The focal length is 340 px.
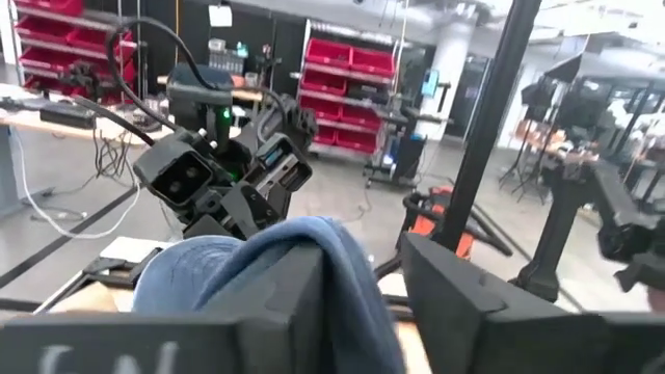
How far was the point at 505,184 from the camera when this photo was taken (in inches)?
211.50

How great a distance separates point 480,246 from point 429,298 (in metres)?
3.464

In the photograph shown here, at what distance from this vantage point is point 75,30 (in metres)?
4.369

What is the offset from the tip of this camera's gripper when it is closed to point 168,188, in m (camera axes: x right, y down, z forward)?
(-0.152, -0.020, 0.175)

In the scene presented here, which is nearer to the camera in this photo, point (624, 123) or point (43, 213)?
point (43, 213)

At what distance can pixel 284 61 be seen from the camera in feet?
16.178

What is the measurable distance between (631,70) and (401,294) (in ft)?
17.455

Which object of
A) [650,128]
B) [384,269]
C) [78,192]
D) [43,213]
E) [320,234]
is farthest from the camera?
[650,128]

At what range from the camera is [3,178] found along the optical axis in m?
2.370

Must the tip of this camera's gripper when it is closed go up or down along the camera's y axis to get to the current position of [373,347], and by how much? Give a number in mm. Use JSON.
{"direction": "down", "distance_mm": 23}

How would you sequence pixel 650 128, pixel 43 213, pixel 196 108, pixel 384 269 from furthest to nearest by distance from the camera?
pixel 650 128 → pixel 43 213 → pixel 384 269 → pixel 196 108

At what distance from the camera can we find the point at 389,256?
113.04 inches

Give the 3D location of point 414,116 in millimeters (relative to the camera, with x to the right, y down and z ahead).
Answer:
(980, -912, 4180)

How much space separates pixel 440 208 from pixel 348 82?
9.533 ft

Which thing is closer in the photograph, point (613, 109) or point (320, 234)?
point (320, 234)

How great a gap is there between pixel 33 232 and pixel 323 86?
3.698 m

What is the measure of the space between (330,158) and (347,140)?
38.4 centimetres

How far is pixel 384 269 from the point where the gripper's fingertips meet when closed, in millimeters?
638

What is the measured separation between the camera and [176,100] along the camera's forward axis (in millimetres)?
338

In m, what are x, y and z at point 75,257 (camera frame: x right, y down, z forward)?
(-1.654, 0.426, 2.115)

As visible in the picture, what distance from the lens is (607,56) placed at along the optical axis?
4.392 m

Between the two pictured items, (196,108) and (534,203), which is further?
(534,203)

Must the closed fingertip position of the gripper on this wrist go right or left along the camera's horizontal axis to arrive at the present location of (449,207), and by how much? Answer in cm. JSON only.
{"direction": "right", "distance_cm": 21.8}

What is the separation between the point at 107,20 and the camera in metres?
4.450

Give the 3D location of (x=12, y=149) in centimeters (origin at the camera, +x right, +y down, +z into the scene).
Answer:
(-227.9, -29.1, 235.3)

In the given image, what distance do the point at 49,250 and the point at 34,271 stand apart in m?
0.229

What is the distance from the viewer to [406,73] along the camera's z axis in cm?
471.0
